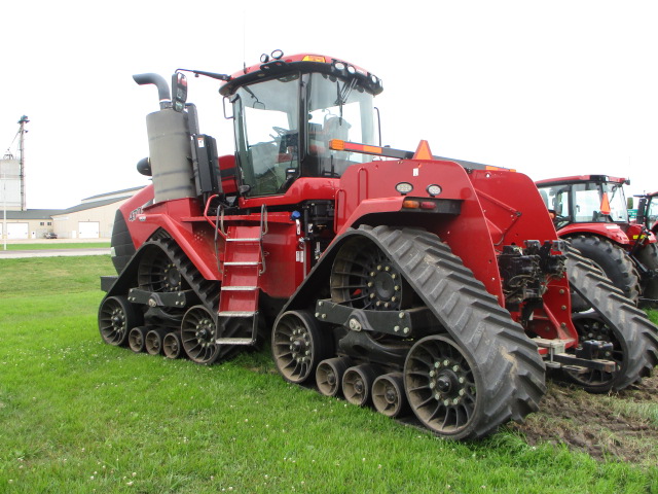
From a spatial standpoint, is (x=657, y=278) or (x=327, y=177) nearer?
(x=327, y=177)

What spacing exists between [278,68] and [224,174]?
1.84 m

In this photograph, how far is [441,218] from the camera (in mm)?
4723

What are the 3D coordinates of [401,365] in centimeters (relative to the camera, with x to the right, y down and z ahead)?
(60, 98, 461)

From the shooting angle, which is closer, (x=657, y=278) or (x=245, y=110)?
(x=245, y=110)

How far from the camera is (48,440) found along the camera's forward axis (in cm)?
422

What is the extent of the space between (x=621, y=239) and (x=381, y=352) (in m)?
6.24

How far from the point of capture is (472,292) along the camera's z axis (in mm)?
4027

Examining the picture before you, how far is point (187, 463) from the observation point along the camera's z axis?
12.2 ft

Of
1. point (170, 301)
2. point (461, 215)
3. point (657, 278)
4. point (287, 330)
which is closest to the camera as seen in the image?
point (461, 215)

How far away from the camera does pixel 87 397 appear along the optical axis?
5230 millimetres

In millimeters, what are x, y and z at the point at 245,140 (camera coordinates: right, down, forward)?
(-1002, -1272, 6695)

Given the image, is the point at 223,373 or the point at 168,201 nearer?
the point at 223,373

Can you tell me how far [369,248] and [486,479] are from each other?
7.05 ft

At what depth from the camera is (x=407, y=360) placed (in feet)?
14.0

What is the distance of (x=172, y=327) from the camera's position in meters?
7.44

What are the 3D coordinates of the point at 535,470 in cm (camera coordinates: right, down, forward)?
(125, 136, 340)

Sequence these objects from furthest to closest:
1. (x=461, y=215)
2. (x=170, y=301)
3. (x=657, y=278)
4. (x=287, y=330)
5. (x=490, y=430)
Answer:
(x=657, y=278) > (x=170, y=301) > (x=287, y=330) > (x=461, y=215) > (x=490, y=430)

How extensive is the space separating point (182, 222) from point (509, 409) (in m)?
4.79

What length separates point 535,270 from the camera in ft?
15.4

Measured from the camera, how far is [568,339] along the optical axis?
5.04m

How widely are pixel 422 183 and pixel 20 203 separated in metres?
70.8

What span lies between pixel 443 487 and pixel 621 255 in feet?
22.4
